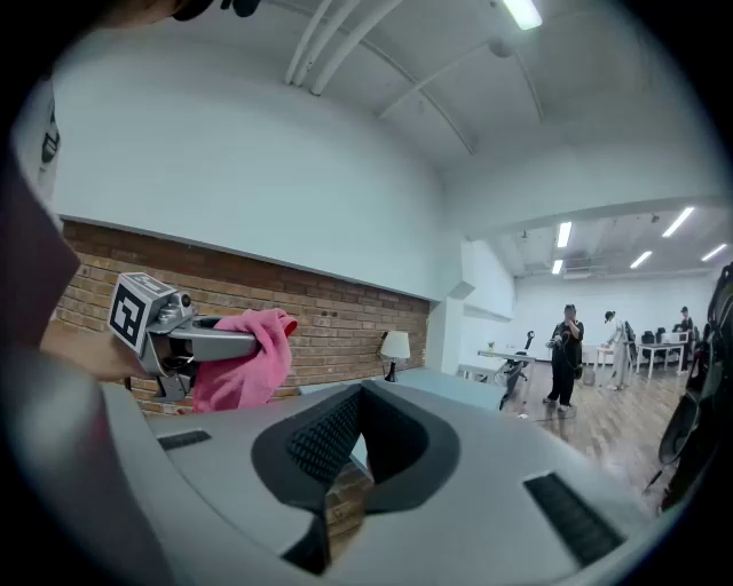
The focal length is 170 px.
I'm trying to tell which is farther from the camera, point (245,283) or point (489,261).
point (489,261)

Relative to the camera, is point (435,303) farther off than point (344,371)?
yes

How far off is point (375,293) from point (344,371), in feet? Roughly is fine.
2

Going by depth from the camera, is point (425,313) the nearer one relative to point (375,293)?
no

